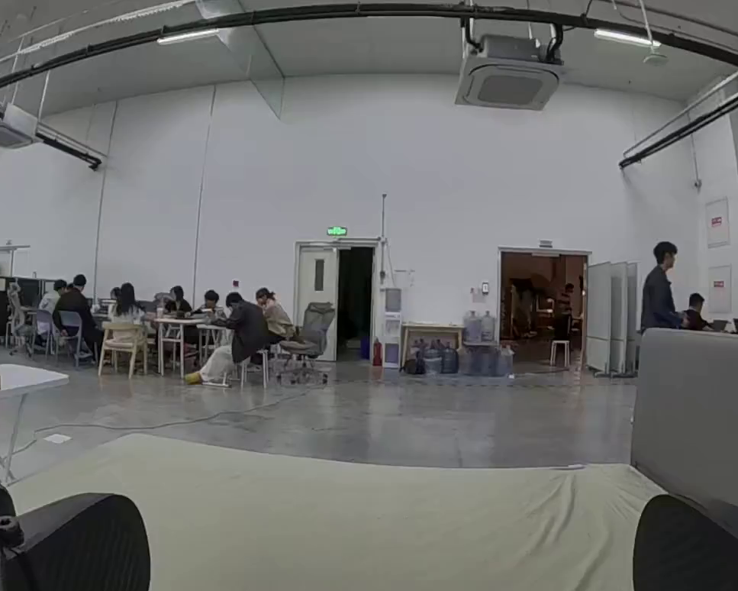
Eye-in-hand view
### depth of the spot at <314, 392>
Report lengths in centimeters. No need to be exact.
Estimated at 513 cm.

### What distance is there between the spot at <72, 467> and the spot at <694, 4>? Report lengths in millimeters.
Best guess: 7420 mm.

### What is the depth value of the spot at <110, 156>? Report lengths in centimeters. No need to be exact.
The spot at <110, 156> sits about 806 cm away.

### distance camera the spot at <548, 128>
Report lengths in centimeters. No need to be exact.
It's 704 cm away.

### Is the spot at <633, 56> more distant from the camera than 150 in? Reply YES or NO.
YES

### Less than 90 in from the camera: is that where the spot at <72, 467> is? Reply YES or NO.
YES

